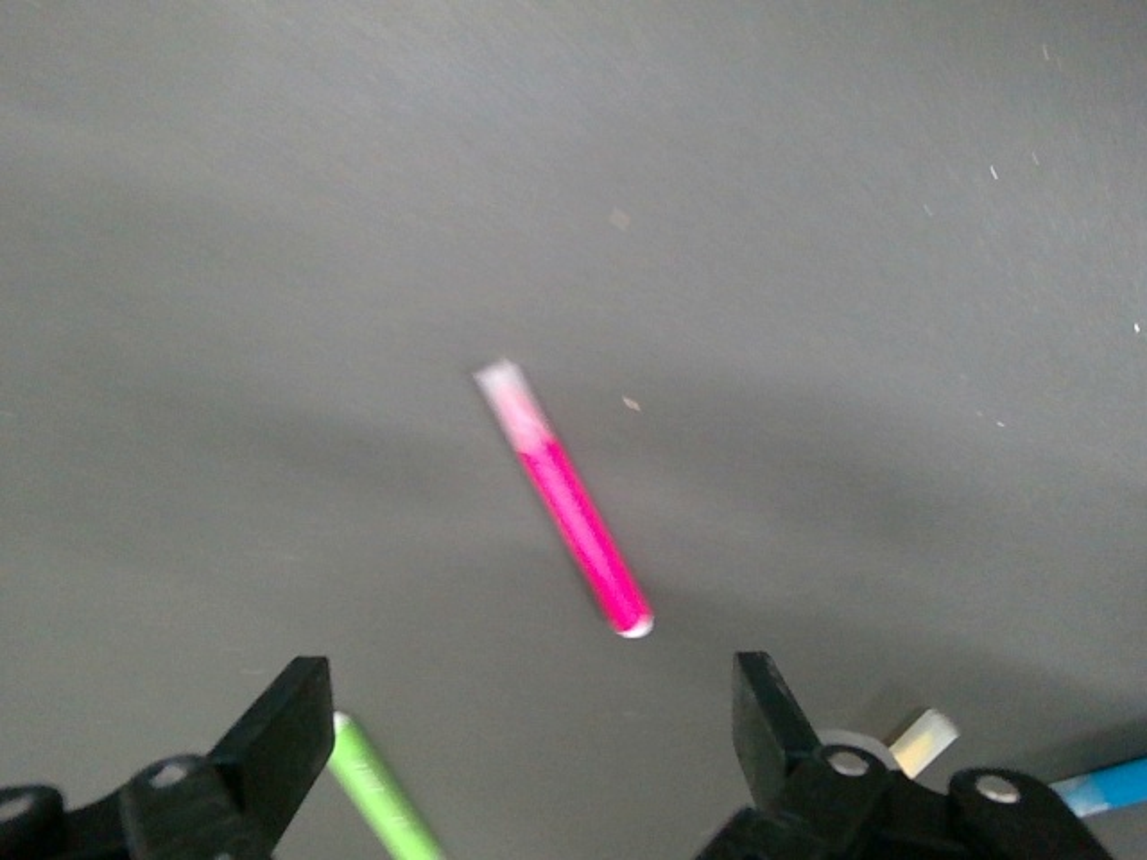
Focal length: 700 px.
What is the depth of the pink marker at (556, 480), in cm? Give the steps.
Real span ≈ 13.2 cm
Endpoints: (493, 366), (640, 634)
Apparent span = √((640 − 493)² + (634 − 366)²) = 306 px
Depth = focal length × real span ÷ apparent span = 700 × 13.2 ÷ 306 = 30.2 cm
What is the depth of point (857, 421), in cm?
28.0
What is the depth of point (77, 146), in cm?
26.3
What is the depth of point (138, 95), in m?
0.256
